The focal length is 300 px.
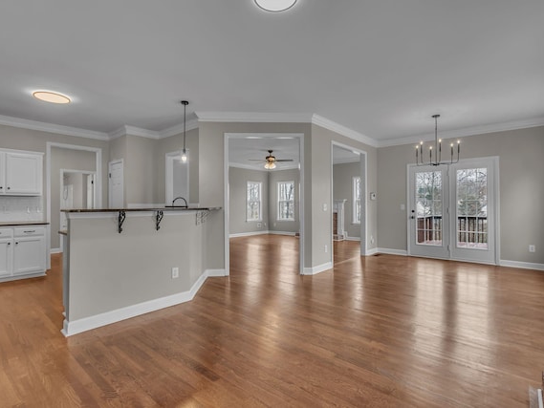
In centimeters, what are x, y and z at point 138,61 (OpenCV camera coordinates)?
(-143, -152, 322)

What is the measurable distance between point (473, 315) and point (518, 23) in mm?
2827

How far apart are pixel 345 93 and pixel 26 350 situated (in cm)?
441

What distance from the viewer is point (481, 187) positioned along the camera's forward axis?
19.4 ft

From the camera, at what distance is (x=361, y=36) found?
8.94 feet

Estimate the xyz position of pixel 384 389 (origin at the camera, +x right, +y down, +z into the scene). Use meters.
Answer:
(0.74, 1.22, 1.96)

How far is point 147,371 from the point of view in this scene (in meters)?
2.19

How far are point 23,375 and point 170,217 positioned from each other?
1882 millimetres

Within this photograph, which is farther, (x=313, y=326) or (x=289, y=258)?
(x=289, y=258)

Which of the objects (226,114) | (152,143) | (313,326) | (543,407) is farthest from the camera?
(152,143)

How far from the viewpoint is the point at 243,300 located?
3.74m

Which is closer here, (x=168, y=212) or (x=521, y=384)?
(x=521, y=384)

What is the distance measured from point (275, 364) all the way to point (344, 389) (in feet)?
1.78

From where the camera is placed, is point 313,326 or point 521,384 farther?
point 313,326

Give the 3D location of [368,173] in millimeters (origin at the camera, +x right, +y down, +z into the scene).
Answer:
(2219, -702, 6888)

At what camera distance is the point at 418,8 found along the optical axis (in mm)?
2321

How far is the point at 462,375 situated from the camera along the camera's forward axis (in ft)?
6.96

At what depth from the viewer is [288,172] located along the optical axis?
1147 cm

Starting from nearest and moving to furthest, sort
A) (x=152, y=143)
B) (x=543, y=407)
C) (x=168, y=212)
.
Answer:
(x=543, y=407), (x=168, y=212), (x=152, y=143)

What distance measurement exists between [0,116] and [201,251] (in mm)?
4162

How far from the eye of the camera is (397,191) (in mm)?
6963

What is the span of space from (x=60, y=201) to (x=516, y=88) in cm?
929

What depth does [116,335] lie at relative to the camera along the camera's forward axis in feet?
9.10
